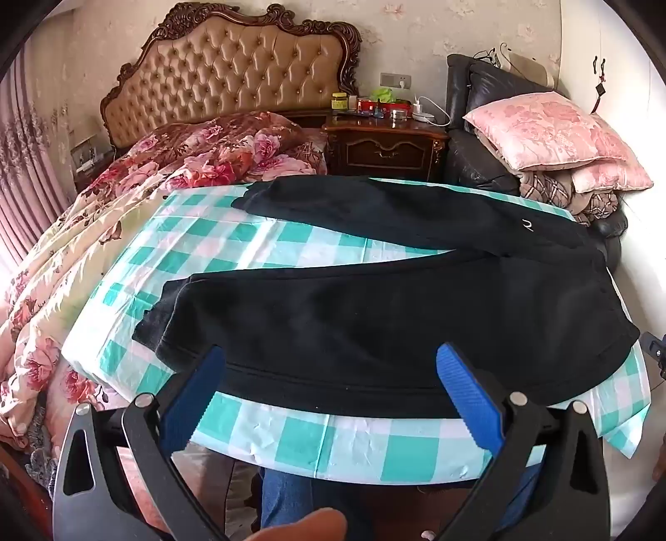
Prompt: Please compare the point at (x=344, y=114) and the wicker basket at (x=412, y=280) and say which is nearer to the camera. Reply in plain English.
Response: The camera can't see the wicker basket from here.

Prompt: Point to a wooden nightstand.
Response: (x=383, y=145)

